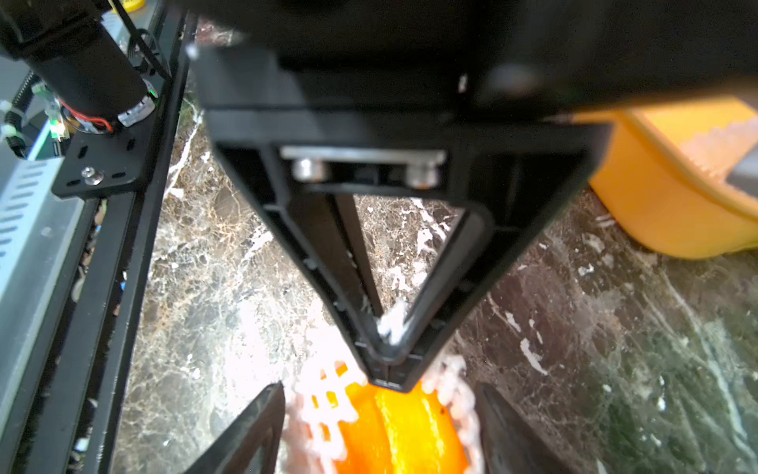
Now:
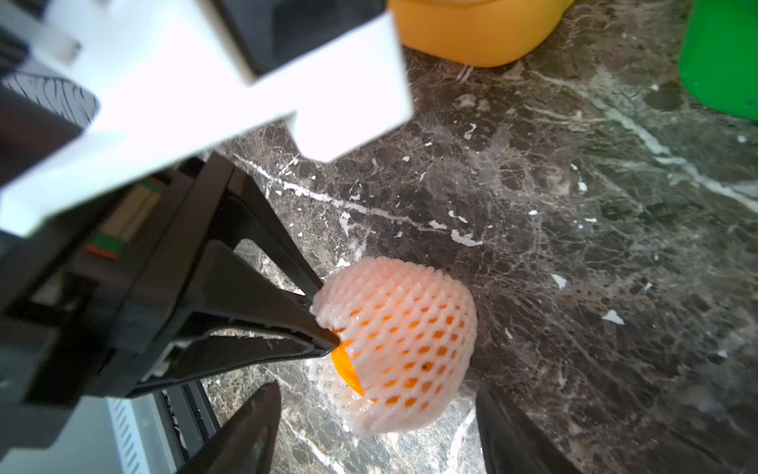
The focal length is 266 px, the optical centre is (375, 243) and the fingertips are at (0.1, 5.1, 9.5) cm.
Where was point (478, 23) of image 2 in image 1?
[666, 201]
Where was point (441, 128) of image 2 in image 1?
[561, 244]
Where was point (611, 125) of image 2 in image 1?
[708, 374]
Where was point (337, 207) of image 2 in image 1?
[423, 220]
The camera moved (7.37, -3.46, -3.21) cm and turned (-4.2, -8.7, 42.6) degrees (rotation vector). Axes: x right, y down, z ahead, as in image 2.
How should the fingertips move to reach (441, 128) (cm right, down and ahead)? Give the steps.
In image 1: (561, 244)
Lens distortion: small
Without the rotation = (561, 244) rotated by (4.2, 8.7, -42.6) degrees = (565, 65)
Parallax in x = 565 - 441 = 124 px
Pixels from centre = 565 - 375 = 190 px
Depth = (focal length * move right - pixels from centre * move ahead) / parallax = (266 * 7.37 - 190 * (-3.21)) / 124 = (1960.42 - (-609.9)) / 124 = 2570.32 / 124 = 20.7 cm
Right of the camera ≈ 5.1 cm
Down from the camera ≈ -8.3 cm
Offset = (right, down, depth) - fingertips = (5.1, -8.3, 20.7) - (0.1, 5.1, 9.5) = (5.0, -13.4, 11.2) cm
Between the fingers? no
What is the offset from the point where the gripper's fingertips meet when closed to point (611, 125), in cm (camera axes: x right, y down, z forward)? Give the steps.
In image 1: (708, 374)
Lens distortion: small
Without the rotation = (708, 374) rotated by (4.2, 8.7, -42.6) degrees = (832, 42)
Parallax in x = 832 - 611 = 221 px
Pixels from centre = 832 - 375 = 457 px
Depth = (focal length * move right - pixels from centre * move ahead) / parallax = (266 * 7.37 - 457 * (-3.21)) / 221 = (1960.42 - (-1466.97)) / 221 = 3427.39 / 221 = 15.5 cm
Right of the camera ≈ 13.8 cm
Down from the camera ≈ -6.5 cm
Offset = (right, down, depth) - fingertips = (13.8, -6.5, 15.5) - (0.1, 5.1, 9.5) = (13.7, -11.6, 6.0) cm
Between the fingers? no
